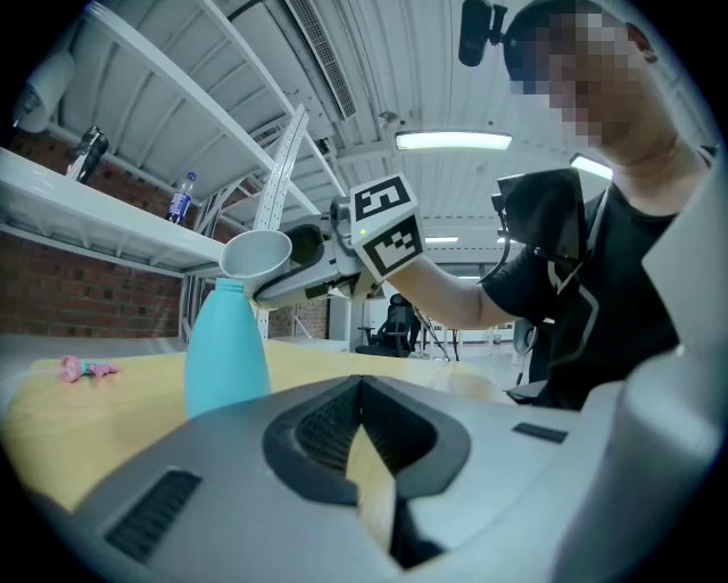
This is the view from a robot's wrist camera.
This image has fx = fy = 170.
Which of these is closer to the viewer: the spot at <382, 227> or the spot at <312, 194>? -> spot at <382, 227>
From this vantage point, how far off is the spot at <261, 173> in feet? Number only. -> 3.4
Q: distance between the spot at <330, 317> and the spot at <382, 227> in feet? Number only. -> 7.7
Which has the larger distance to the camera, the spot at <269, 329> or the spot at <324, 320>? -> spot at <324, 320>
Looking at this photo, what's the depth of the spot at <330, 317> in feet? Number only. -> 7.9
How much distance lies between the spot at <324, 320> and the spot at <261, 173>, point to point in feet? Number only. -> 6.3
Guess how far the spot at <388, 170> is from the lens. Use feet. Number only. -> 7.1
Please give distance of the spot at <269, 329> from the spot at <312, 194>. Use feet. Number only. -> 4.1
